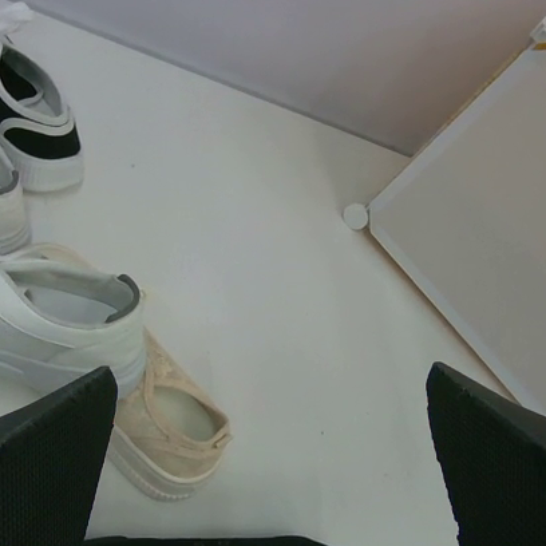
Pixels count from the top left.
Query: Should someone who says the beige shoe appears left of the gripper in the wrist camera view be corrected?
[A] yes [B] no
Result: B
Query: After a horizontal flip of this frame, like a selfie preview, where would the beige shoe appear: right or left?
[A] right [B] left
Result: A
